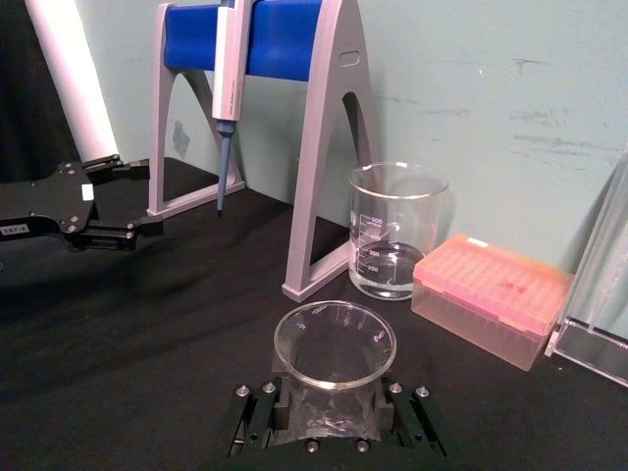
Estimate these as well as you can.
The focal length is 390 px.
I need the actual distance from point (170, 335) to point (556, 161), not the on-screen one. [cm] About 37.2 cm.
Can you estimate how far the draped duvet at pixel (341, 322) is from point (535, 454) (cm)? This photo doesn't show any draped duvet.
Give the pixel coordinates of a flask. (336, 343)
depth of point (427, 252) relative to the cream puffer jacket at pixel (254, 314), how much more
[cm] I can't spot any cream puffer jacket.
